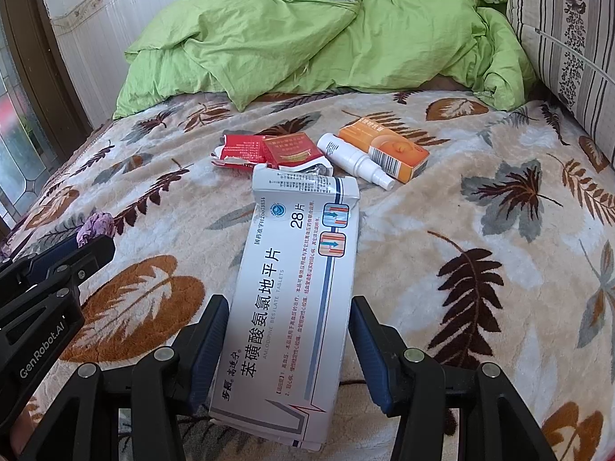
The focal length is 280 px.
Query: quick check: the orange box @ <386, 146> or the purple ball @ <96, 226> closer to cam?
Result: The purple ball.
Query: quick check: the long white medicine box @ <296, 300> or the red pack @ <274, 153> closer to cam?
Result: The long white medicine box.
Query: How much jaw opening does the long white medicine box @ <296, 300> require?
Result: 4.9 cm.
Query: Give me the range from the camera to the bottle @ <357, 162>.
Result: 27.9 cm.
